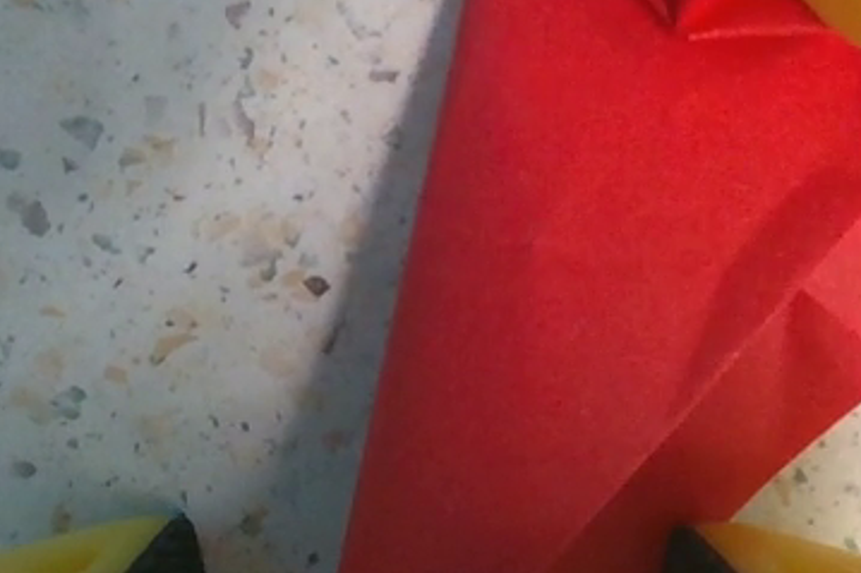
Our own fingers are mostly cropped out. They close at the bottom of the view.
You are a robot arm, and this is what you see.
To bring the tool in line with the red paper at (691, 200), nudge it right.
